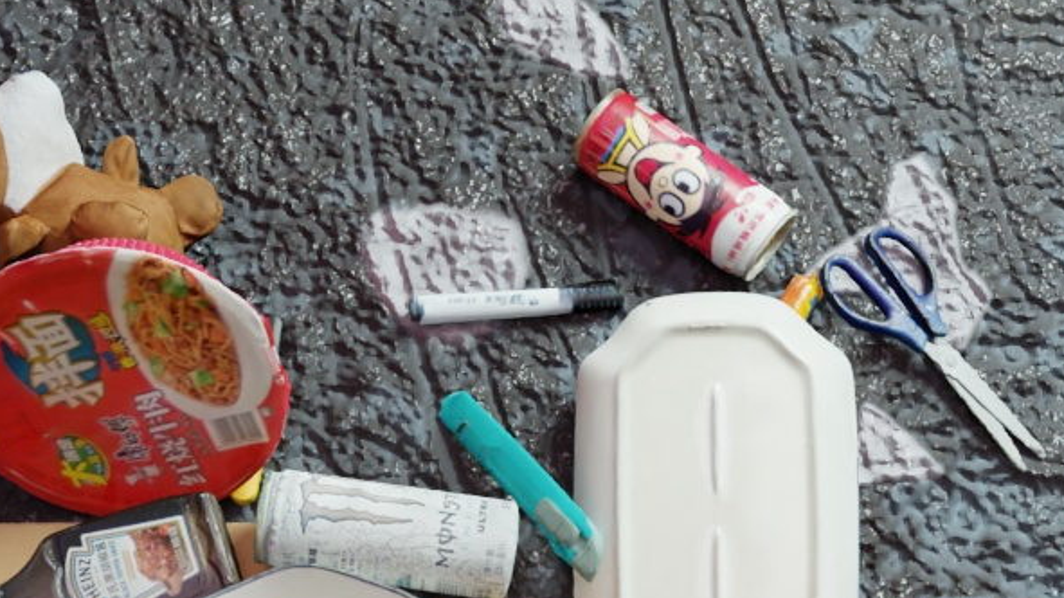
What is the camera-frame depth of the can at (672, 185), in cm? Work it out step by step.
Edge pixels: (587, 117), (775, 250)
True span parallel to the image plane ~ 13.9 cm
Span in pixels = sqrt((775 - 587)**2 + (250 - 117)**2) = 230 px
Focal length ~ 1650 px
Depth = focal length * true span / span in pixels = 1650 * 13.9 / 230 = 99.7 cm
